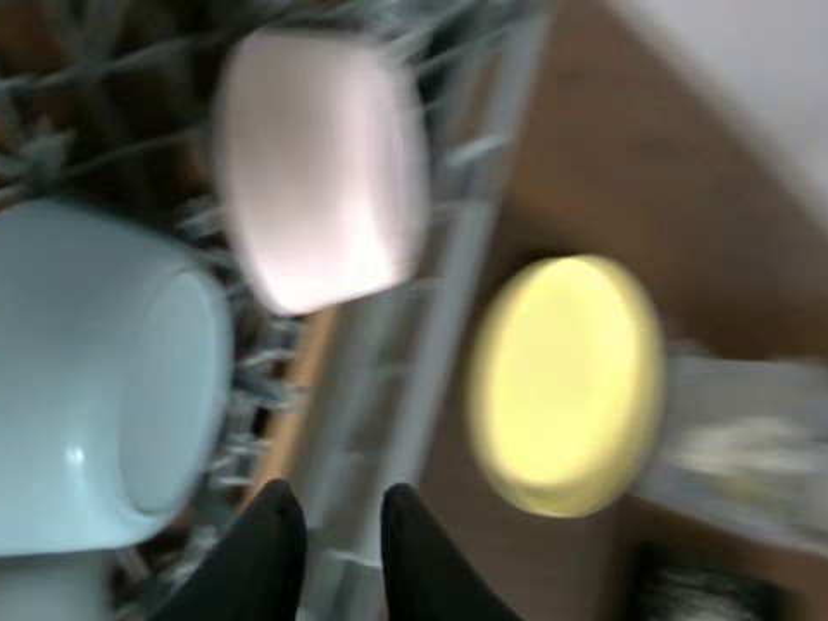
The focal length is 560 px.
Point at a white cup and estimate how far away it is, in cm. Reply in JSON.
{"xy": [62, 385], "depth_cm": 14.5}
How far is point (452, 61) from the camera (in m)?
0.296
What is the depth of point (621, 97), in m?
0.460
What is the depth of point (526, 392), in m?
0.400
